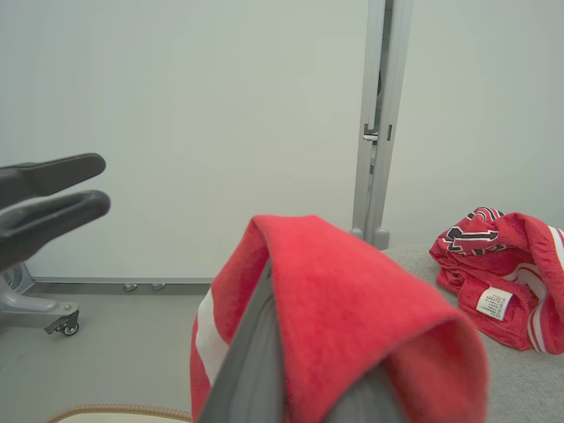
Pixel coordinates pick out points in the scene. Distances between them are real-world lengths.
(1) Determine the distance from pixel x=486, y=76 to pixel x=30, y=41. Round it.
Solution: Somewhere around 0.96 metres.
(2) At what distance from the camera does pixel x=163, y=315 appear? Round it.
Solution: Approximately 0.81 metres.
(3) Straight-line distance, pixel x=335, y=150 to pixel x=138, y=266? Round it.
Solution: Close to 0.63 metres.
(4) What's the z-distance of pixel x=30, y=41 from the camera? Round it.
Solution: Roughly 0.59 metres from the viewpoint.
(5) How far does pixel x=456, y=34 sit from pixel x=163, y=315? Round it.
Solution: Roughly 0.98 metres in a straight line.
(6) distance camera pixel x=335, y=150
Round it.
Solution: Roughly 0.66 metres from the viewpoint.
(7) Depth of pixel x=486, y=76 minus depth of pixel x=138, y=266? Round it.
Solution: Looks like -0.24 metres.
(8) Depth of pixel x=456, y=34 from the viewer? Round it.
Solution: It's roughly 0.55 metres from the lens.
